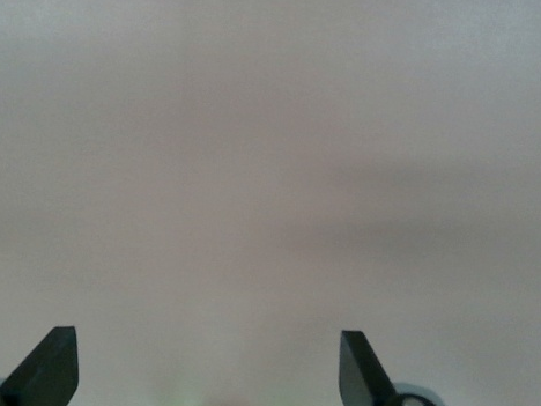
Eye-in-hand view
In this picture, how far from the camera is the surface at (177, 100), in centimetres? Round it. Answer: Its depth is about 57 centimetres.
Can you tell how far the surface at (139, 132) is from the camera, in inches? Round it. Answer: Somewhere near 23 inches.
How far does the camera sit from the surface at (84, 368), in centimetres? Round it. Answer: Somewhere near 69 centimetres.
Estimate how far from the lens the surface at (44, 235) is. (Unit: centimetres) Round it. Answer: Depth: 61 centimetres.
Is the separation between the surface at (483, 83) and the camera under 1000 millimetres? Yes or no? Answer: yes
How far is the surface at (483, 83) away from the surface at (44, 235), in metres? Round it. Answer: Best guess: 0.63 metres.
